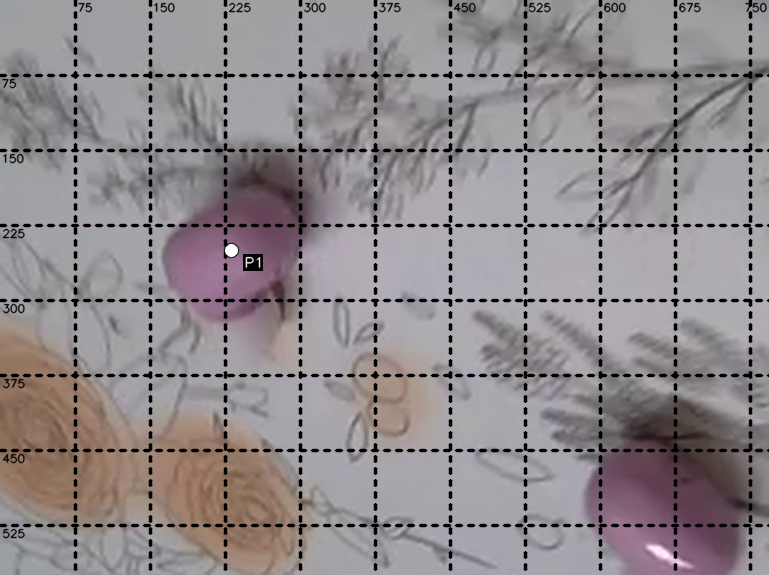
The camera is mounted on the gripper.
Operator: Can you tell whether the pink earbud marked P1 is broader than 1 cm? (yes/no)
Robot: Yes
